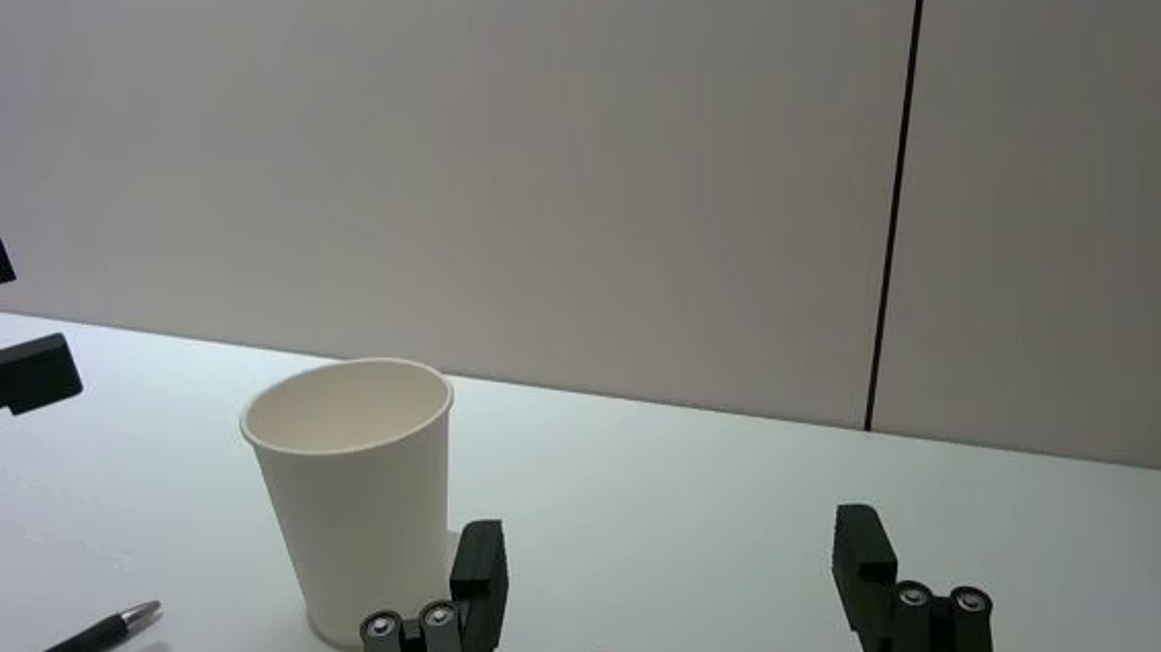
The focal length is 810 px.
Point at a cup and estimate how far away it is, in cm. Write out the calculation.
Pixel: (360, 550)
Edges: (281, 528), (446, 468)
Size in pixels = √((446 - 281)² + (528 - 468)²) = 176 px
True size ≈ 7.1 cm
Depth = focal length · true size / size in pixels = 810 · 7.1 / 176 = 32.7 cm
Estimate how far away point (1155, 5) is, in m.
0.419
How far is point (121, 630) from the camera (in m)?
0.369
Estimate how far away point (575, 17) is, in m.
0.505
